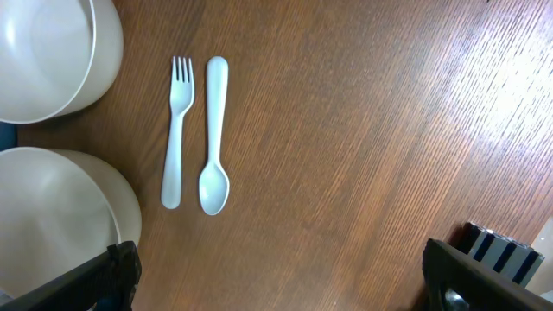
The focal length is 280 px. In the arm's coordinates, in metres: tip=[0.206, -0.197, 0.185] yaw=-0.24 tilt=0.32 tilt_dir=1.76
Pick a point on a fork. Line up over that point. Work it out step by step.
Fork: at (181, 98)
Where the gripper would land: (300, 162)
Gap right in the picture ≈ -0.123 m
Gap up in the picture ≈ 0.065 m
Picture right, in the arm's axes = (cos(yaw), sin(yaw)) = (cos(-0.24), sin(-0.24)) = (0.971, -0.238)
Picture up, in the arm's axes = (-sin(yaw), cos(yaw)) = (0.238, 0.971)
Move = gap right × picture right + gap up × picture up = -0.123 × (0.971, -0.238) + 0.065 × (0.238, 0.971) = (-0.104, 0.092) m
Target = tip + move = (0.206, -0.197) + (-0.104, 0.092) = (0.102, -0.105) m
Length of the move = √((-0.104)² + 0.092²) = 0.139 m
Lined up before moving (within 0.02 m)? 0.139 ≥ 0.02, so no
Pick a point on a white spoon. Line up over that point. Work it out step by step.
White spoon: at (213, 184)
Where the gripper would land: (300, 162)
Gap right in the picture ≈ -0.091 m
Gap up in the picture ≈ -0.025 m
Picture right, in the arm's axes = (cos(yaw), sin(yaw)) = (cos(-0.24), sin(-0.24)) = (0.971, -0.238)
Picture up, in the arm's axes = (-sin(yaw), cos(yaw)) = (0.238, 0.971)
Move = gap right × picture right + gap up × picture up = -0.091 × (0.971, -0.238) + (-0.025) × (0.238, 0.971) = (-0.094, -0.003) m
Target = tip + move = (0.206, -0.197) + (-0.094, -0.003) = (0.112, -0.200) m
Length of the move = √((-0.094)² + (-0.003)²) = 0.094 m
Lined up before moving (within 0.02 m)? 0.094 ≥ 0.02, so no
